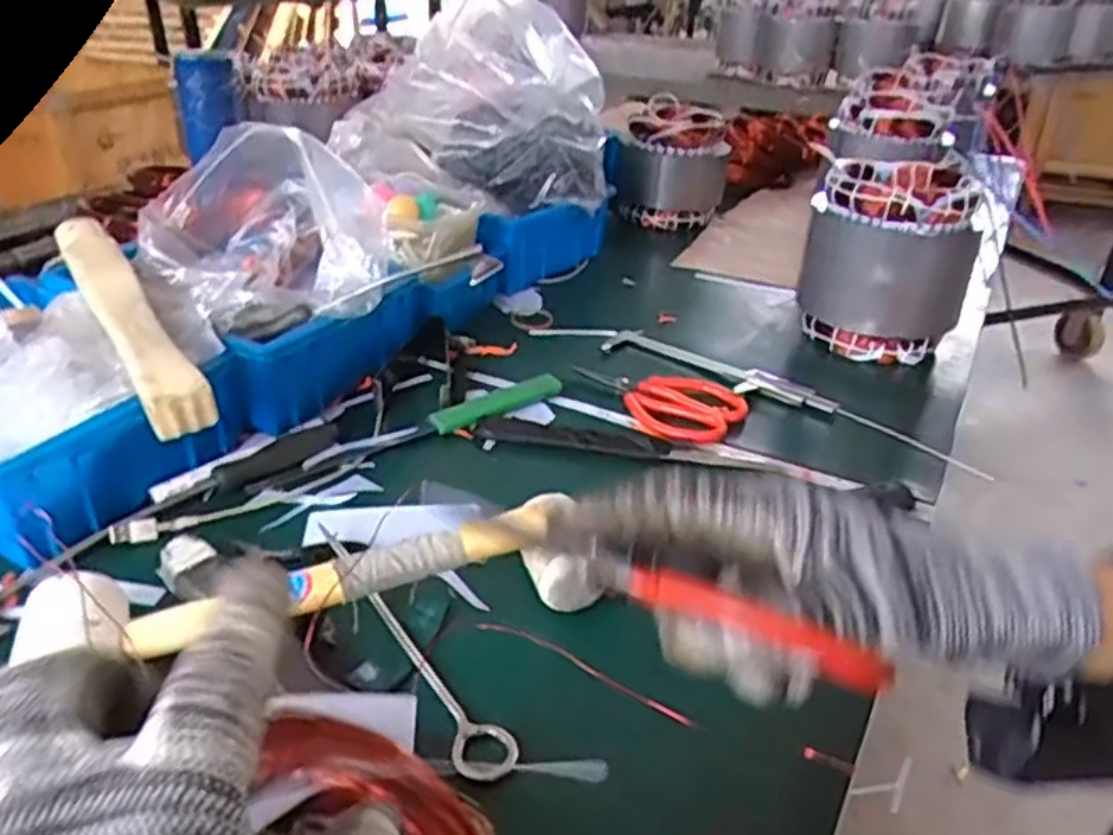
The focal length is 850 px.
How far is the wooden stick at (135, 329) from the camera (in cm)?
65.1
